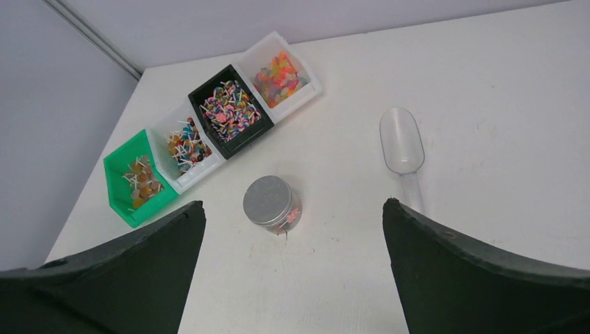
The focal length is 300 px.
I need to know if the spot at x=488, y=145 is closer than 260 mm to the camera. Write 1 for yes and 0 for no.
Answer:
0
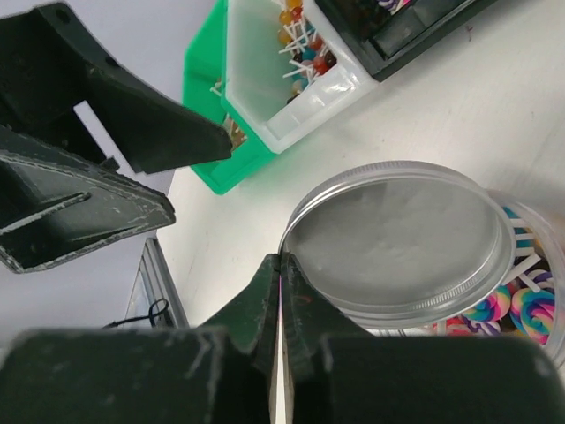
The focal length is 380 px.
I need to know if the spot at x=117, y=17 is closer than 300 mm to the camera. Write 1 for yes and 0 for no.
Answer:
0
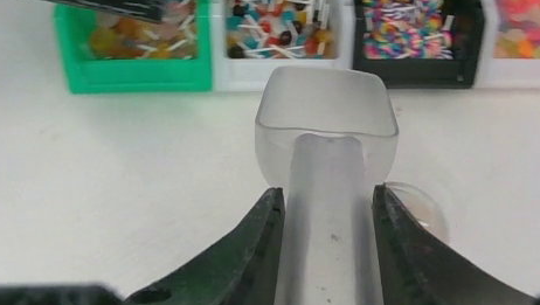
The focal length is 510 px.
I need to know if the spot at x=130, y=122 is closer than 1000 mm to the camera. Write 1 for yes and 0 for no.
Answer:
1
